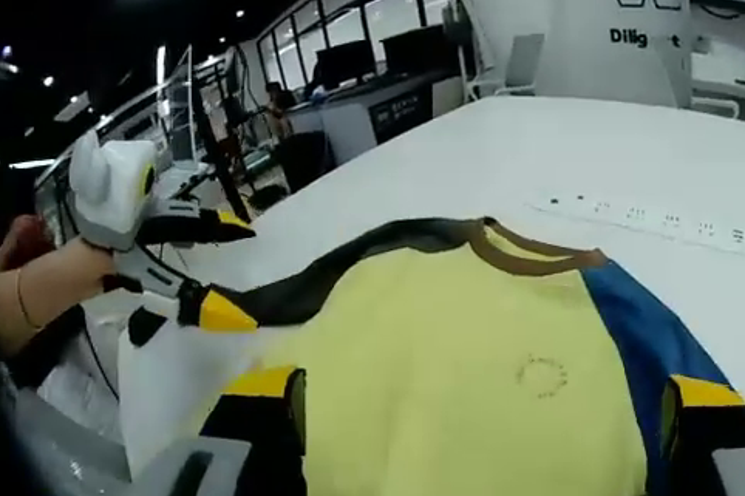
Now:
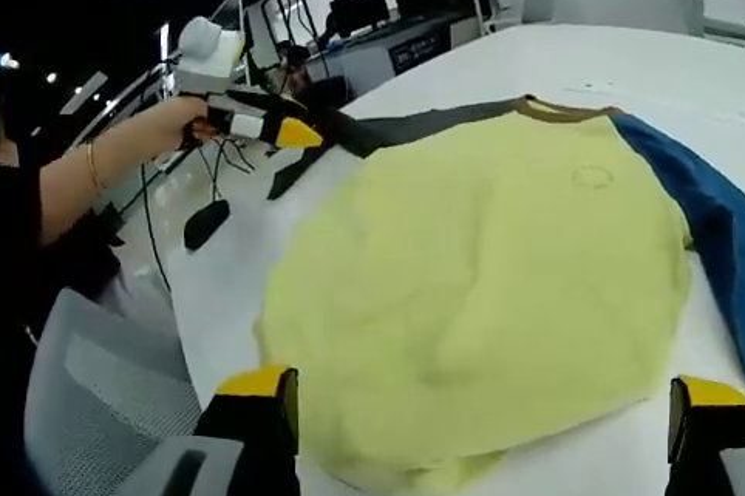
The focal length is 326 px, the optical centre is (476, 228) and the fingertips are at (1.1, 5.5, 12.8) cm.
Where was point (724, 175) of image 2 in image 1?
[717, 366]
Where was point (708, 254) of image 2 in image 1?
out of view
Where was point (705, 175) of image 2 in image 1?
[688, 376]
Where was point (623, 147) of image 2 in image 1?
[591, 325]
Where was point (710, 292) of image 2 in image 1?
out of view
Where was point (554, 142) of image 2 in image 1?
[506, 311]
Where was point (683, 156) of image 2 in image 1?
[668, 341]
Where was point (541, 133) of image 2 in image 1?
[494, 293]
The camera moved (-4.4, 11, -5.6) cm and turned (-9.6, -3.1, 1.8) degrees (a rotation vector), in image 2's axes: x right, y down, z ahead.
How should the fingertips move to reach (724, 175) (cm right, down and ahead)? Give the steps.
Match in image 1: (717, 366)
Lens distortion: too large to triangulate
Depth by eye ≈ 23.5 cm
Right of the camera ≈ 23.0 cm
Down from the camera ≈ -5.0 cm
Offset = (right, down, depth) - fingertips = (23.0, -5.0, 23.5) - (1.1, 5.5, 12.8) = (21.9, -10.5, 10.7) cm
Between the fingers? no
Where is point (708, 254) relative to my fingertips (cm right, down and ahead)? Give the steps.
Match in image 1: out of view, so can't triangulate
Depth by eye ≈ 17.4 cm
Right of the camera ≈ 15.3 cm
Down from the camera ≈ 1.7 cm
Offset = (right, down, depth) - fingertips = (15.3, 1.7, 17.4) - (1.1, 5.5, 12.8) = (14.2, -3.8, 4.6) cm
Between the fingers? no
